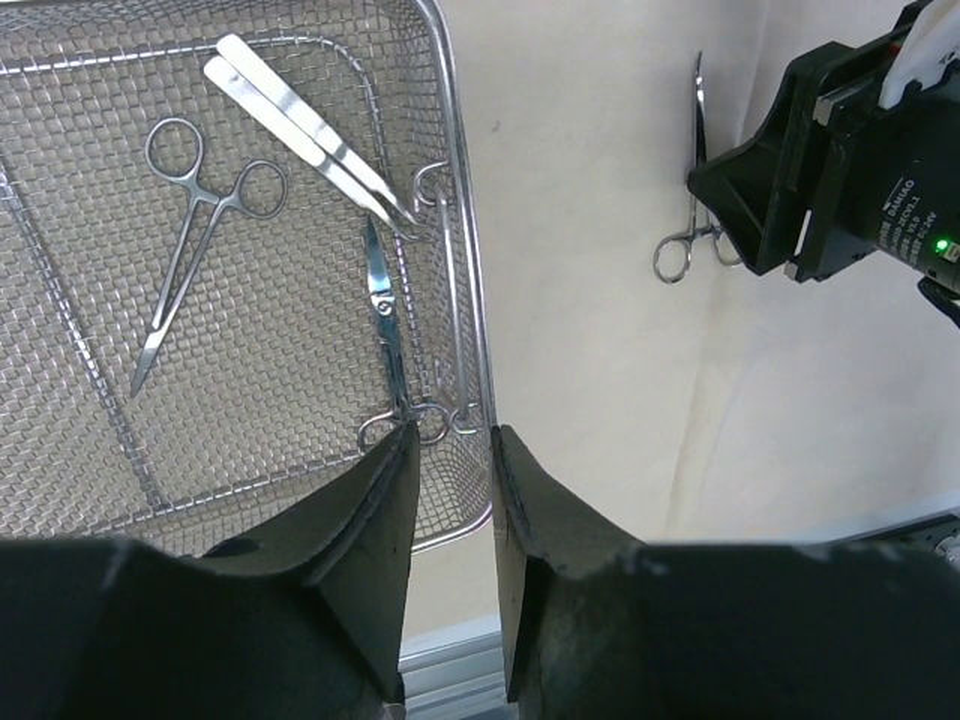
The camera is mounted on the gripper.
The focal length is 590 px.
[request] I need the distance from the fingertips to the scissor-like instrument at (165,311).
(1) 344 millimeters
(2) 185 millimeters
[reply] 2
